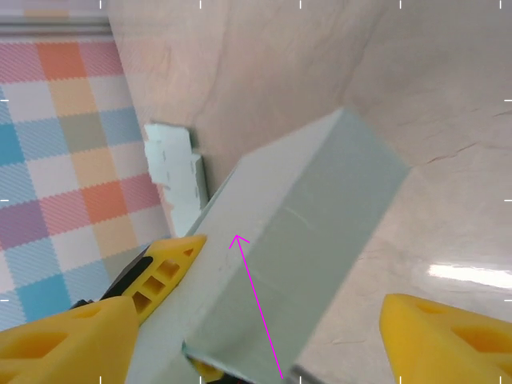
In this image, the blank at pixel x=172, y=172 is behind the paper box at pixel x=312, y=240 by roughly 0.519 m.
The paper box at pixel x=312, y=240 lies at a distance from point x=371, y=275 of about 0.168 m.
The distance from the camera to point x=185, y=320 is 0.119 m.
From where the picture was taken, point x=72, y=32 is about 0.735 m away.
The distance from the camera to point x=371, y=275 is 0.254 m.
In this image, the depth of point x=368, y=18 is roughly 0.198 m.
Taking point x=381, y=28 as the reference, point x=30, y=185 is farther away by 0.493 m.
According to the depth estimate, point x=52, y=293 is 0.689 m from the camera.
